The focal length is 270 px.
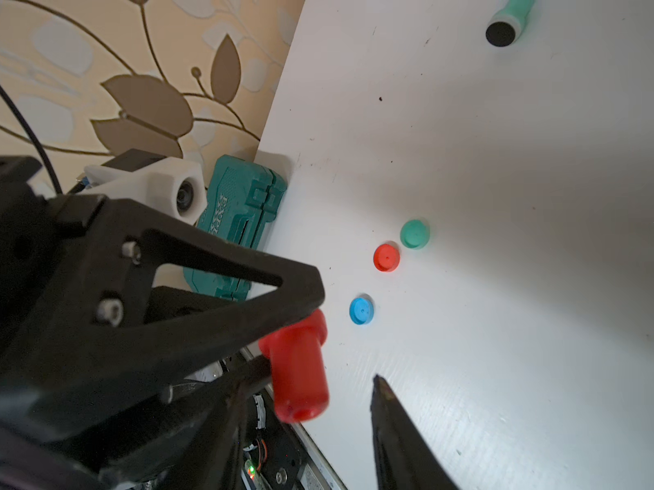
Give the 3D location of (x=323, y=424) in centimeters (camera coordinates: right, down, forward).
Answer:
(-0.4, 17.9, 29.6)

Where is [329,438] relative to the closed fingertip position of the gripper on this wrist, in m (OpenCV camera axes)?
(0.008, 0.137, 0.192)

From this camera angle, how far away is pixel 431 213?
0.847 ft

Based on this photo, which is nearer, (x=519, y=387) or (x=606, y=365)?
(x=606, y=365)

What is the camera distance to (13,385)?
58mm

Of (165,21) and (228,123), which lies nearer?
(165,21)

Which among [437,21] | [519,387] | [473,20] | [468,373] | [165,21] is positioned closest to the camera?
[519,387]

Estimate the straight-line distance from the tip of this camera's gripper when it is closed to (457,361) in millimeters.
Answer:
170

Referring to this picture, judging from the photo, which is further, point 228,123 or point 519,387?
point 228,123

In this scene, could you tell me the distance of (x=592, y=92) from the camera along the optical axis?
198mm

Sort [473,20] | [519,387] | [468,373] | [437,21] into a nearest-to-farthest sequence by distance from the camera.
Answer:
[519,387]
[468,373]
[473,20]
[437,21]

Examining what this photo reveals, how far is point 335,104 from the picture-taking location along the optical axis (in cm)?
38.2

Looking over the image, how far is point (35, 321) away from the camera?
0.216 feet

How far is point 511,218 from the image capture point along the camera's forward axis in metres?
0.216

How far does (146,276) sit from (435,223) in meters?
0.229

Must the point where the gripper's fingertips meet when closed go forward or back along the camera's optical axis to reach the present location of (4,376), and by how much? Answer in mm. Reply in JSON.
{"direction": "back", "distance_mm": 37}

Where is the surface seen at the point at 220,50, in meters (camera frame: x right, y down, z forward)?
(-0.202, -0.342, 0.496)

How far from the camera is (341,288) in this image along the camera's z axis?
31.3 cm

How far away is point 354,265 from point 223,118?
41.9 cm

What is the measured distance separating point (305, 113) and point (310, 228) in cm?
18.1

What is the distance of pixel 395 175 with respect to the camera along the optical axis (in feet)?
0.955

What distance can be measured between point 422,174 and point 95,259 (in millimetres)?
260

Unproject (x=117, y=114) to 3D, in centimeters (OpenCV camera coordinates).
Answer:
(-34.7, -20.1, 42.5)

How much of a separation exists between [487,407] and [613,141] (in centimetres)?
18.3

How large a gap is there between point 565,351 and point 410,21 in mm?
333

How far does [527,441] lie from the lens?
7.45 inches

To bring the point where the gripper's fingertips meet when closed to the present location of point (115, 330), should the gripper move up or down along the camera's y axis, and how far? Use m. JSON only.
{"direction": "up", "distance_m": 0.027}
